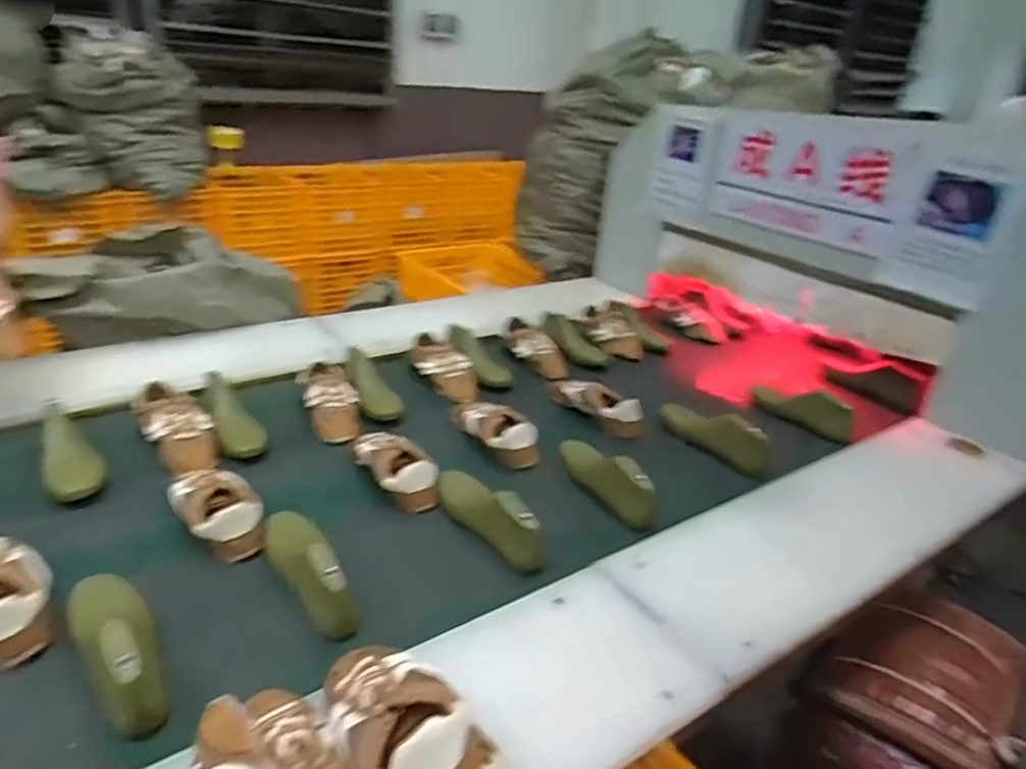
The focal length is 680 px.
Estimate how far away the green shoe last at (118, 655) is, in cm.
80.3
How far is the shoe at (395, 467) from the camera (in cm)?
118.8
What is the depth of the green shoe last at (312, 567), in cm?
94.2
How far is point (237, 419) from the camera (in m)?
1.26
